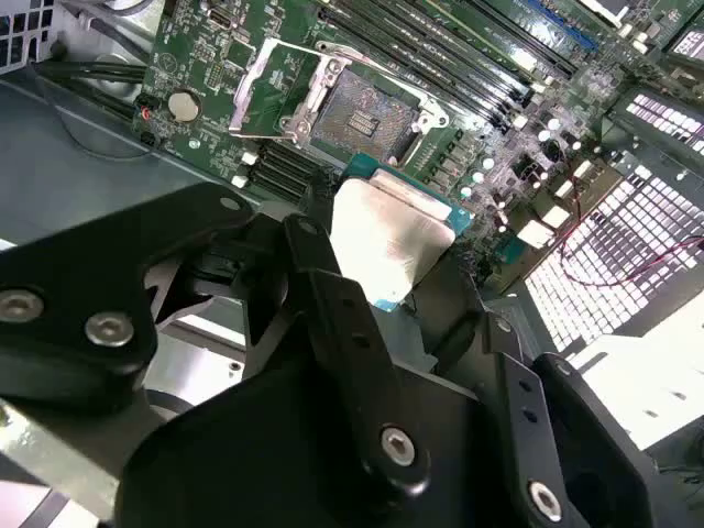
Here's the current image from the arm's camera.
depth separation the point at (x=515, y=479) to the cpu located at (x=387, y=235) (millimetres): 79
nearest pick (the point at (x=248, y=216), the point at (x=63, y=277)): point at (x=63, y=277)
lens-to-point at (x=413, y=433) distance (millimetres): 64
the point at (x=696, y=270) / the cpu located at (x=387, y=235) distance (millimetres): 177
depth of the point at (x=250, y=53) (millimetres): 281
